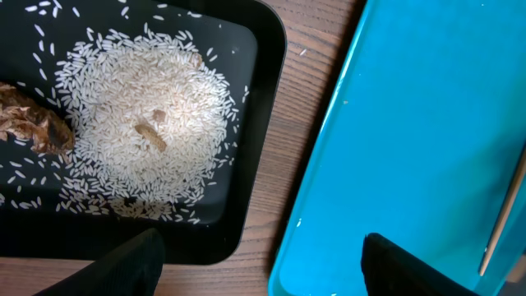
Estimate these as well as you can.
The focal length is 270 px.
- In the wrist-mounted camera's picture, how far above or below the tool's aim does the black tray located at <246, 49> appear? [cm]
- 5.1cm up
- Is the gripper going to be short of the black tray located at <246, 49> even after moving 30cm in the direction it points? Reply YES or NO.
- NO
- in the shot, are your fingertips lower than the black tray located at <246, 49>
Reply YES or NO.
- YES
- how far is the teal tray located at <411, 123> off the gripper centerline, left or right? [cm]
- 14.0cm to the right
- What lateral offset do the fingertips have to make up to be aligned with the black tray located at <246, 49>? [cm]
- 1.2cm to the left
